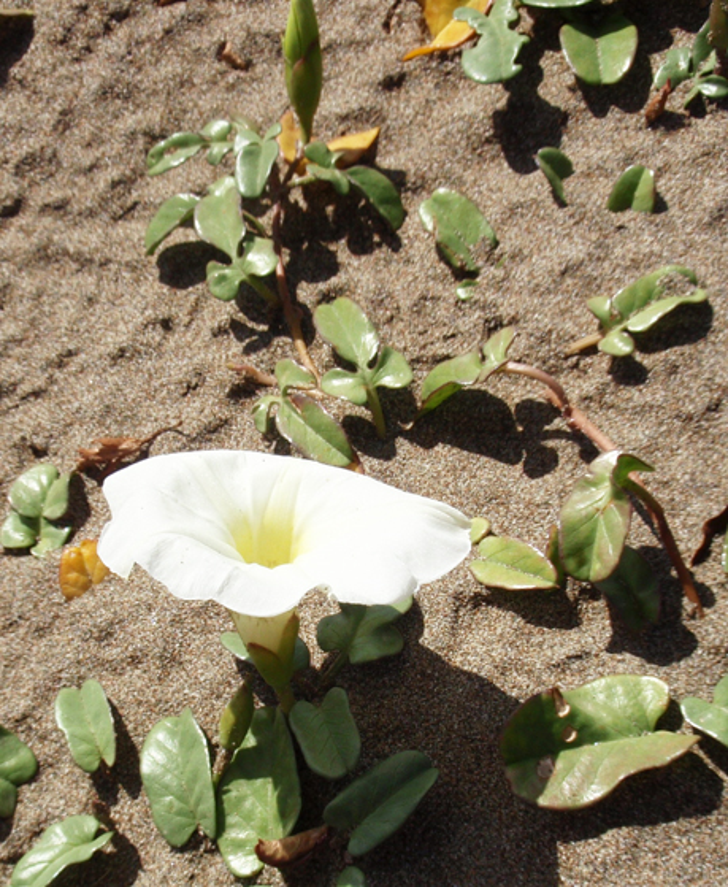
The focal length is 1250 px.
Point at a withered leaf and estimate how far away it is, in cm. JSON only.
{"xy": [292, 848], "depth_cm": 18.2}
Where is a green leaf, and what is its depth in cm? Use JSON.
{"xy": [587, 740], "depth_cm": 18.6}
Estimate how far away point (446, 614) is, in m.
0.208
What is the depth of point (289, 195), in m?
0.263
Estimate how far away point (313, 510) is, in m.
0.187
